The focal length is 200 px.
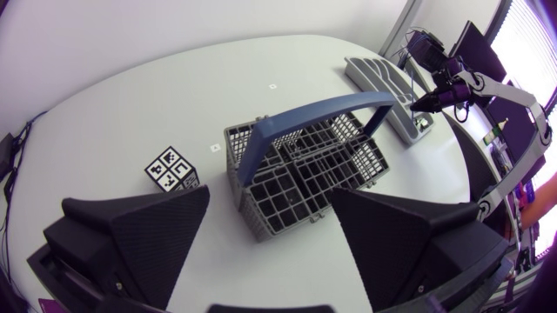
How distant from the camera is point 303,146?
0.866ft

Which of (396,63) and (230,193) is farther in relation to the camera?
(396,63)

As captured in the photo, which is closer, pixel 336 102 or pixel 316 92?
pixel 336 102

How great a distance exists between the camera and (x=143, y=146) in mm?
336

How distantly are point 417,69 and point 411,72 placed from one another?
0.396 feet

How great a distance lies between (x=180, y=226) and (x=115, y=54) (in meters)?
0.594

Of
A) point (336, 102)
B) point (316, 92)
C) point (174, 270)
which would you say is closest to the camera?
point (174, 270)

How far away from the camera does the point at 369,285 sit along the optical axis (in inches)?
2.38

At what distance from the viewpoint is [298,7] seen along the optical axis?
0.643 m

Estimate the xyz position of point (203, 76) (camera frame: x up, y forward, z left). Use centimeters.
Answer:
(17.1, 47.9, 17.6)

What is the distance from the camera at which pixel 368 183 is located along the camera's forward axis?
247 millimetres

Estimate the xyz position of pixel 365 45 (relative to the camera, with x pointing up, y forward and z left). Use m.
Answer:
(0.651, 1.110, -0.641)

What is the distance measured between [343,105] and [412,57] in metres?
1.451

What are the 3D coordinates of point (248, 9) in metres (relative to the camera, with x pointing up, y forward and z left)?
(0.444, 0.555, 0.073)

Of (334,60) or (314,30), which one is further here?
(314,30)

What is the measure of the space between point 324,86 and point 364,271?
1.800 ft

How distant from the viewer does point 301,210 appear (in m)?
0.213

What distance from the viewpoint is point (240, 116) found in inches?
16.82

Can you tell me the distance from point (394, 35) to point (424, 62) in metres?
0.511

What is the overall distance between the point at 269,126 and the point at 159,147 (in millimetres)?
287

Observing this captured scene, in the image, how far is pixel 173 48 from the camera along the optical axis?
516 mm

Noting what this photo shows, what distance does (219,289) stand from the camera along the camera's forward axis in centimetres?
23.1

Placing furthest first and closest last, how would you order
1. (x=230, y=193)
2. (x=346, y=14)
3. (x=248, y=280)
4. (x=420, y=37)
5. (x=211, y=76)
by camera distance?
1. (x=420, y=37)
2. (x=346, y=14)
3. (x=211, y=76)
4. (x=230, y=193)
5. (x=248, y=280)
